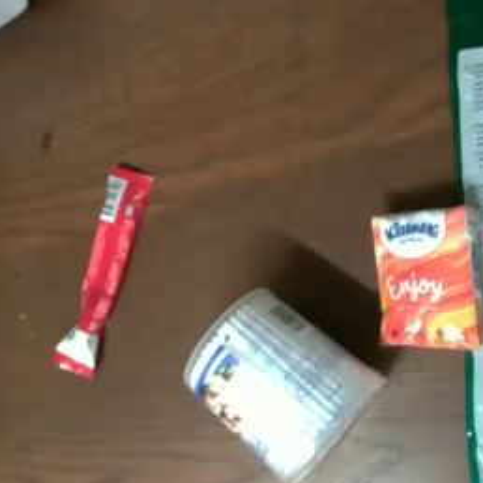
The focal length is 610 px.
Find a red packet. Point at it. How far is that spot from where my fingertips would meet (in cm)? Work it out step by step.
Where the fingertips would meet: at (187, 450), depth ≈ 9.5 cm
Red packet: at (130, 184), depth ≈ 44.6 cm
Forward = object depth - fingertip depth = 44.6 - 9.5 = 35.1 cm
Right of the fingertips ≈ -4.3 cm
Down from the fingertips ≈ -6.6 cm
Distance = sqrt(forward^2 + right^2 + down^2) = sqrt(35.1^2 + (-4.3)^2 + (-6.6)^2) = 36.0 cm
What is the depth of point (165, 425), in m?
0.425
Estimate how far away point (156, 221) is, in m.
0.441
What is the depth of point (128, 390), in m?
0.442
